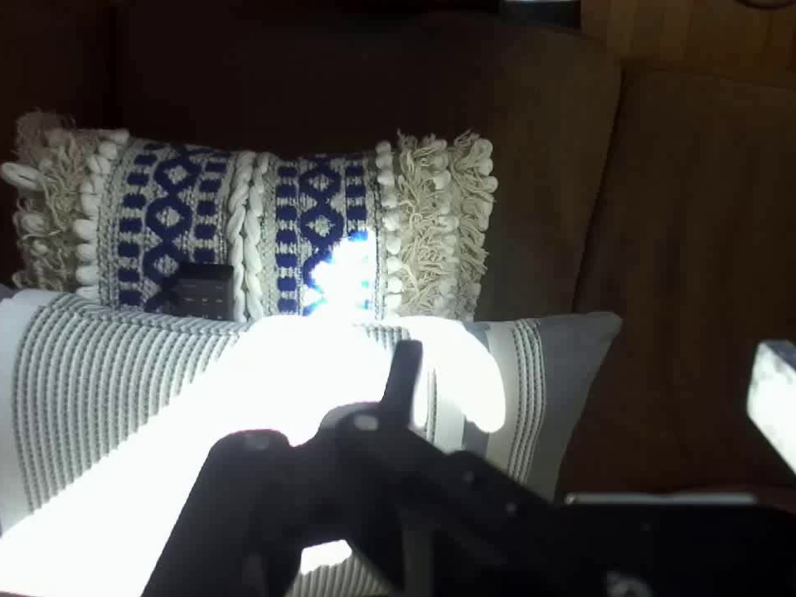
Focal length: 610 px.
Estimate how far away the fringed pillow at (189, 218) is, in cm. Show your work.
Actual size: about 43.1 cm
Opposite edges: (18, 211), (484, 232)
Size in the image = sqrt((484 - 18)^2 + (232 - 211)^2) = 466 px
Distance = focal length * actual size / size in the image = 610 * 43.1 / 466 = 56.4 cm
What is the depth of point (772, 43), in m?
0.801
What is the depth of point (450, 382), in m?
0.501
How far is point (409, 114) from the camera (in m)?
0.652
